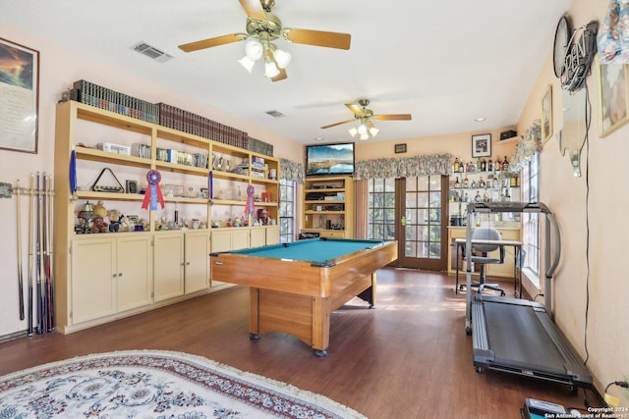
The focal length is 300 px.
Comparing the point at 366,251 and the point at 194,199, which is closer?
the point at 366,251

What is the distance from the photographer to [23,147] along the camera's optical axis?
2883mm

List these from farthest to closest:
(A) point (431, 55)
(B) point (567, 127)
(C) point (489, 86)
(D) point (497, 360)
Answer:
1. (C) point (489, 86)
2. (A) point (431, 55)
3. (B) point (567, 127)
4. (D) point (497, 360)

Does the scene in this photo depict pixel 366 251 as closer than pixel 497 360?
No

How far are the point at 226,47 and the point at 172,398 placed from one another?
10.2 feet

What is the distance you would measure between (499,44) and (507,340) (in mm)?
2764

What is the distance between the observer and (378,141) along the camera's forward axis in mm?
6969

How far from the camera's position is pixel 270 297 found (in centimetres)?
285

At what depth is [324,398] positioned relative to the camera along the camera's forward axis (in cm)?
192

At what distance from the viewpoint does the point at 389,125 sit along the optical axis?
5.70 metres

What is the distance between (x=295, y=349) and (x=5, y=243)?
2.87m

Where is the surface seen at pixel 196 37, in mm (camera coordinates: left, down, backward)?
(1166, -1693, -2953)

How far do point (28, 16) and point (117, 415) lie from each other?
132 inches

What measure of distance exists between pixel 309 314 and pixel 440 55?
9.76ft

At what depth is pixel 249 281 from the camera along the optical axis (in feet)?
8.36

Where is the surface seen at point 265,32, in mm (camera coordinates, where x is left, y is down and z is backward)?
(389, -1413, -2396)

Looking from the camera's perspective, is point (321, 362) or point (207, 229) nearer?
point (321, 362)

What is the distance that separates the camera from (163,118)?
392 centimetres

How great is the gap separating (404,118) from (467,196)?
2901 mm

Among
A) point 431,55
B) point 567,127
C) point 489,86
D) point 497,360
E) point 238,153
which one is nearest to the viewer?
point 497,360

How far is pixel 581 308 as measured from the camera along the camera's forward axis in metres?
2.25

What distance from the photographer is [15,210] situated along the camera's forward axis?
286cm

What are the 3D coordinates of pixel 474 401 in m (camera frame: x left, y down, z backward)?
(-1.02, 1.23, -1.91)
